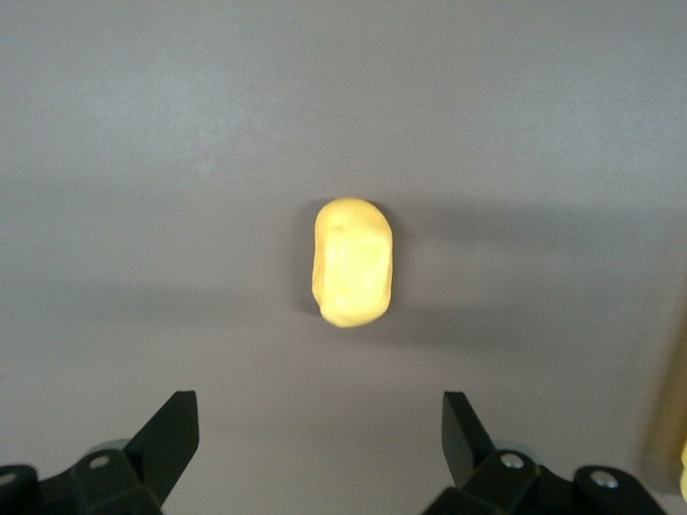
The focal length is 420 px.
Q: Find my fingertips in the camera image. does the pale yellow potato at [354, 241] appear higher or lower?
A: Higher
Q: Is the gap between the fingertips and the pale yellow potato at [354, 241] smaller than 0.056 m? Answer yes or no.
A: No
